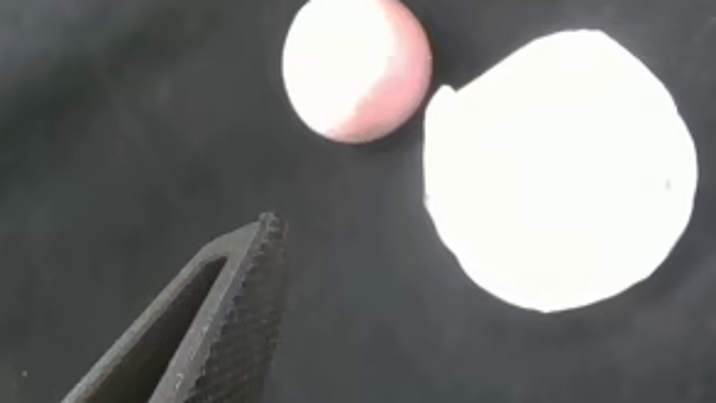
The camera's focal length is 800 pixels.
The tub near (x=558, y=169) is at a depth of 29 centimetres.
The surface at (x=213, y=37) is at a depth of 48 centimetres.
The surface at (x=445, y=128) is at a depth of 32 centimetres.
